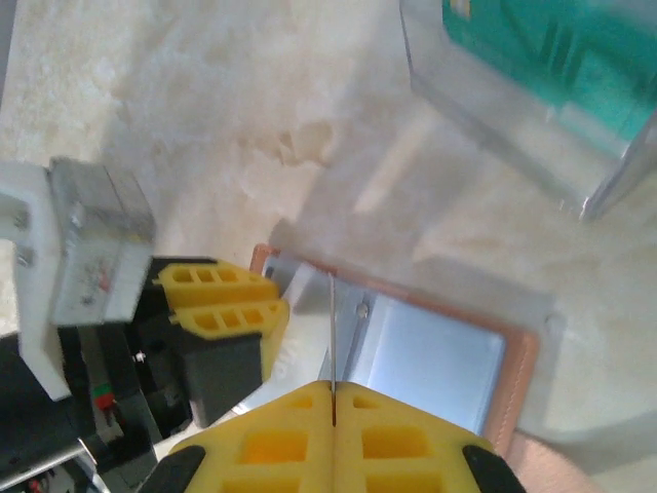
Q: Which is nearest the camera out of the teal card at (544, 52) and pixel (9, 154)?
A) pixel (9, 154) B) the teal card at (544, 52)
A: B
Q: Is distance camera to pixel (184, 52) smaller than 23 centimeters?
A) No B) Yes
A: A
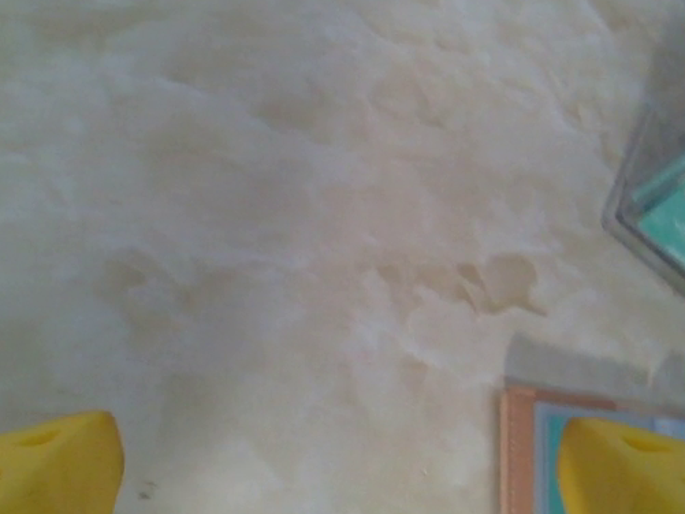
Q: Which is nearest the camera out of pixel (290, 235) and pixel (599, 10)?
A) pixel (290, 235) B) pixel (599, 10)
A: A
Q: Is distance camera to pixel (29, 487) smaller than 9 centimeters?
A) No B) Yes
A: B
